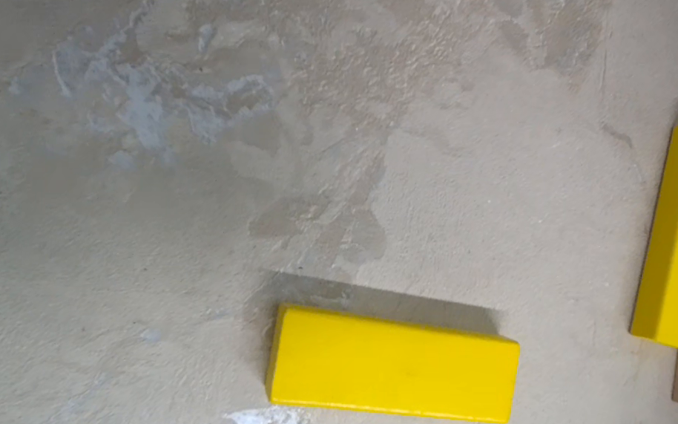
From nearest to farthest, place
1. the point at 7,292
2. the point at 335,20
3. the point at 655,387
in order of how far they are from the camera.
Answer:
the point at 7,292, the point at 335,20, the point at 655,387

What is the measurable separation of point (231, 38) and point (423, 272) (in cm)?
10.2

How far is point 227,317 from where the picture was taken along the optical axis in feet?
0.570

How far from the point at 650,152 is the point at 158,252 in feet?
0.677

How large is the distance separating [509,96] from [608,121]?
49 mm

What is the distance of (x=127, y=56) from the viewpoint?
17.2 cm

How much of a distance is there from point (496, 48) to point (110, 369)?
0.178 metres

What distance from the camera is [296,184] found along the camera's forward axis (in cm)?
18.1

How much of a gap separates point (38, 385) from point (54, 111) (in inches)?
3.13

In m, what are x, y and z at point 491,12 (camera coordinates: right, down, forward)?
(0.061, -0.072, 0.201)

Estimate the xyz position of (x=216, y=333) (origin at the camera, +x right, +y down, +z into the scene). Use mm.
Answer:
(-41, 39, 173)

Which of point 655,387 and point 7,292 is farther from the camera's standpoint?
point 655,387

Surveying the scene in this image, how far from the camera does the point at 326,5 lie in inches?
7.35

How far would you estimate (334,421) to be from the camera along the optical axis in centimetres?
18.0

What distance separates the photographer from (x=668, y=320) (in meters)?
0.198

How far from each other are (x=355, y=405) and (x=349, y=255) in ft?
0.166

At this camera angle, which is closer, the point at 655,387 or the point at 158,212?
the point at 158,212

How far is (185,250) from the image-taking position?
0.565 feet

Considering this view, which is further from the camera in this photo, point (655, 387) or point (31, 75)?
point (655, 387)

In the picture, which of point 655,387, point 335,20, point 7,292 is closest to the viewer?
point 7,292

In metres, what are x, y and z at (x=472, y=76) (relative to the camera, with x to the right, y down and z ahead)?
(0.053, -0.049, 0.198)

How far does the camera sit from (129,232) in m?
0.169

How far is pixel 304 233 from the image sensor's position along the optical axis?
181mm
